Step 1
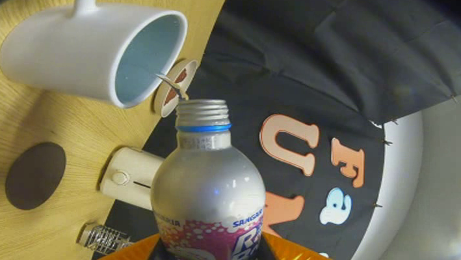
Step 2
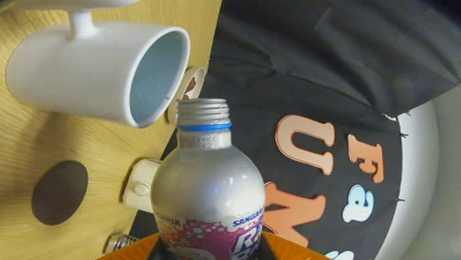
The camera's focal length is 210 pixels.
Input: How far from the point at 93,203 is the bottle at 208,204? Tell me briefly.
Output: It comes to 28.9 cm.
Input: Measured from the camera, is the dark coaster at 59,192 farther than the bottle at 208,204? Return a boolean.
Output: true
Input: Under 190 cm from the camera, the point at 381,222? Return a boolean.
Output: true
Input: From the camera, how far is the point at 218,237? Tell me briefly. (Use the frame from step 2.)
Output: I'd say 9.3 cm.
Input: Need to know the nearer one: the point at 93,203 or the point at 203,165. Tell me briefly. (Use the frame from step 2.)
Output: Should be the point at 203,165.
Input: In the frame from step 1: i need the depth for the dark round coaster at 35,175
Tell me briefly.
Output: I'd estimate 16.0 cm.
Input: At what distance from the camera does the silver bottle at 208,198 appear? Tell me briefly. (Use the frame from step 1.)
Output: Around 9.1 cm.
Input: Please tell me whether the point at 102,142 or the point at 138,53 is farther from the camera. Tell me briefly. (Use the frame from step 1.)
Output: The point at 102,142 sits farther back.
